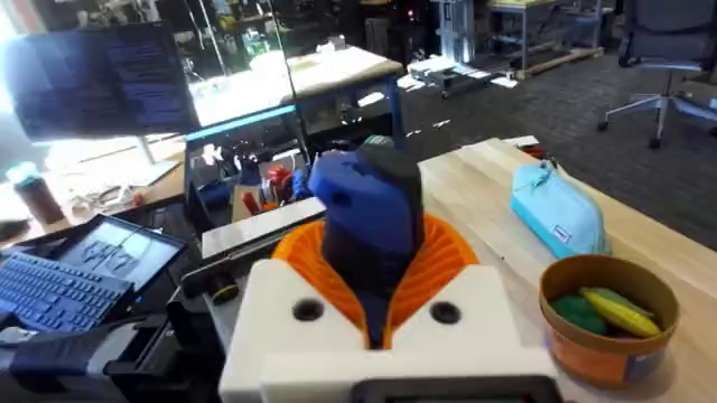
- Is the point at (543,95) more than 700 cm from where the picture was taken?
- no
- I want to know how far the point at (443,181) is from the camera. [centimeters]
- Around 92.4 cm.
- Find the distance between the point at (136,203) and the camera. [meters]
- It's about 1.362 m away.
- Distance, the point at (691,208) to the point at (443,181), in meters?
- They're about 1.494 m apart.
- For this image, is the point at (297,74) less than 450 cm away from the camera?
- yes
